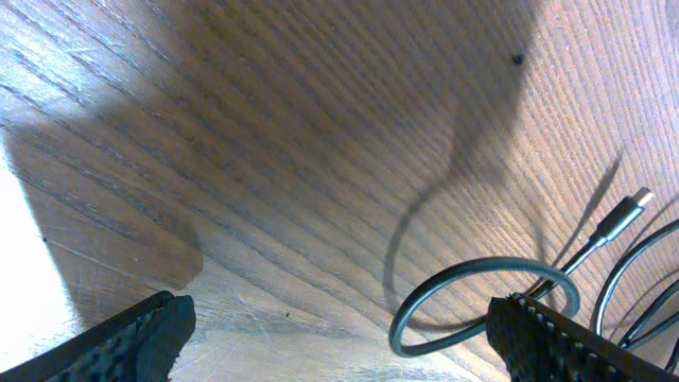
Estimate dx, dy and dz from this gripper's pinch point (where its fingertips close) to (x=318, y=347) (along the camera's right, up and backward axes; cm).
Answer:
(-0.8, -2.9, -4.3)

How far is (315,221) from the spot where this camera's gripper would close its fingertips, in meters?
0.031

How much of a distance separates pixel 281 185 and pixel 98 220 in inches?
1.93

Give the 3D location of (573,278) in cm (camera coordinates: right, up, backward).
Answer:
(13.3, -5.0, -19.6)

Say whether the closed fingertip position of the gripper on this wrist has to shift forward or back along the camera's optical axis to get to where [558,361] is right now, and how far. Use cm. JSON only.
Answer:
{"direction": "back", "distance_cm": 2.1}

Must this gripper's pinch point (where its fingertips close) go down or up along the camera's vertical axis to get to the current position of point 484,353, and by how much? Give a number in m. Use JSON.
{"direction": "down", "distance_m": 0.056}

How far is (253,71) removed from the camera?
9.0 centimetres

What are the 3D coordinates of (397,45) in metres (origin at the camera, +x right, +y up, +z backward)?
(0.016, 0.043, -0.102)

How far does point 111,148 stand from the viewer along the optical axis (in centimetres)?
8.4

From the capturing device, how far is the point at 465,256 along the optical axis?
151mm

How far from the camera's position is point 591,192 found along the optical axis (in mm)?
170

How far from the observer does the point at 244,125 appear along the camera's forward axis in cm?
9.4

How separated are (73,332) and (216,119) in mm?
75

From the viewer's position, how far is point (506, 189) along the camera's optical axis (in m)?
0.144

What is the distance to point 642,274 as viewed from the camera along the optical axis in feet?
0.752

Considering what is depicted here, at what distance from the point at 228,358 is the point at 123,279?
0.048 metres

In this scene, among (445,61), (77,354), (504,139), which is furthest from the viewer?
(504,139)

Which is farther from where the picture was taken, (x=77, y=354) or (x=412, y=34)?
(x=412, y=34)

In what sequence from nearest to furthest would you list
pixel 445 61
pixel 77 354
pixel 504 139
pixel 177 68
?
1. pixel 77 354
2. pixel 177 68
3. pixel 445 61
4. pixel 504 139

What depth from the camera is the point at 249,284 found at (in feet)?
0.375

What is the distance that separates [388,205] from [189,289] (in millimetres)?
71

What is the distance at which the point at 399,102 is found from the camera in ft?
0.359

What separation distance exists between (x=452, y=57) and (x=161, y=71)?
0.085 meters

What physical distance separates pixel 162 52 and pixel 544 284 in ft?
0.664

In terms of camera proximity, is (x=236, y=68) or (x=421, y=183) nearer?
(x=236, y=68)

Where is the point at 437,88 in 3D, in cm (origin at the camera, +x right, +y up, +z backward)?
(3.1, 3.4, -11.3)

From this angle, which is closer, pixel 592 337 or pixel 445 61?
pixel 592 337
